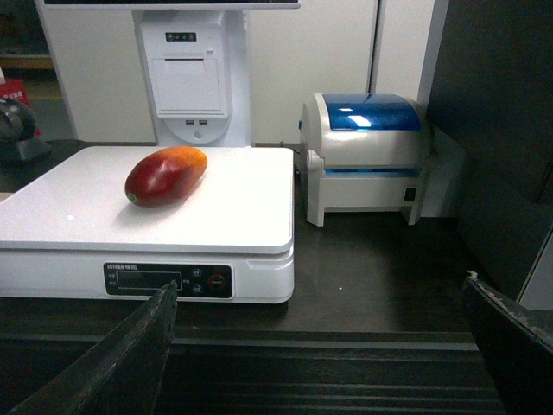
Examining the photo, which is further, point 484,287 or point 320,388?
point 320,388

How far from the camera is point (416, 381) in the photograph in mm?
396

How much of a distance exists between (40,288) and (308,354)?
11.51 inches

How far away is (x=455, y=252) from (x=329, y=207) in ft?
0.617

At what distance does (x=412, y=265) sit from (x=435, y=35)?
30.9cm

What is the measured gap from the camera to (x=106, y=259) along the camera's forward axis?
0.350m

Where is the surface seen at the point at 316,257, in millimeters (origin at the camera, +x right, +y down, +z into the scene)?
(46, 57, 474)

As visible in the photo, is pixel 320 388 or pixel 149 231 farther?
pixel 320 388

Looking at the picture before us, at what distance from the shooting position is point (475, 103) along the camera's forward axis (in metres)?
0.354

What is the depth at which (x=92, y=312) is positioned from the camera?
14.83 inches

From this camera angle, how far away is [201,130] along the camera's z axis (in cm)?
63.7

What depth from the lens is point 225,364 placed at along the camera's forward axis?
38.3 cm

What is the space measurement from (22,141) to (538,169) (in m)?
0.903

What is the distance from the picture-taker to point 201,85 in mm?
573

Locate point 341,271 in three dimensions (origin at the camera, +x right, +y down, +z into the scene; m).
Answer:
(0.075, 0.073, 0.446)

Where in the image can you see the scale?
(216, 216)

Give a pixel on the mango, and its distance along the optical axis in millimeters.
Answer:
[166,176], 378 millimeters

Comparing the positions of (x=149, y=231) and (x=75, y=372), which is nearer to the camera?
(x=75, y=372)

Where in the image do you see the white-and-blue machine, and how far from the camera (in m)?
(366, 156), 0.481 m

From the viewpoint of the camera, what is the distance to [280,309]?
0.387 meters
